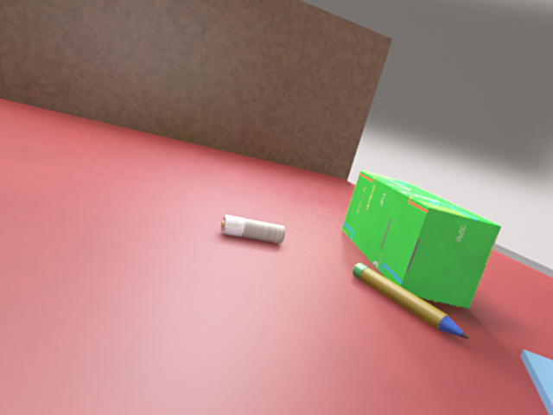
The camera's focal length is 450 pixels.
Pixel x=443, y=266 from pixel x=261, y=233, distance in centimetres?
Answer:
13.8
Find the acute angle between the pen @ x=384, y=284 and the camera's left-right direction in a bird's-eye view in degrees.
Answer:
55
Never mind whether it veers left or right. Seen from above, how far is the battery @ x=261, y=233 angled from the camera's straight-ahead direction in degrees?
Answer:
68
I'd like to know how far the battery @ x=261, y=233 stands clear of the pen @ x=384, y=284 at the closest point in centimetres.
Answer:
6.1
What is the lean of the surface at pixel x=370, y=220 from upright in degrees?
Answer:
0
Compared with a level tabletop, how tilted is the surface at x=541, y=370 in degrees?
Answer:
0
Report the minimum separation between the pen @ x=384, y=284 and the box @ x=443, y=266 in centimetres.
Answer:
1.2
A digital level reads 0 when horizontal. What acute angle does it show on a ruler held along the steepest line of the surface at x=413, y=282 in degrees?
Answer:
90
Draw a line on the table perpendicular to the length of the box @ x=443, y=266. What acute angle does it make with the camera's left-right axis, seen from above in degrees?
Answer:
10
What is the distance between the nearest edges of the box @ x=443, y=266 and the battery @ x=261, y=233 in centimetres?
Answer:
8.2
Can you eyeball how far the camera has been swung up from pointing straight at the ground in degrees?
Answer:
79
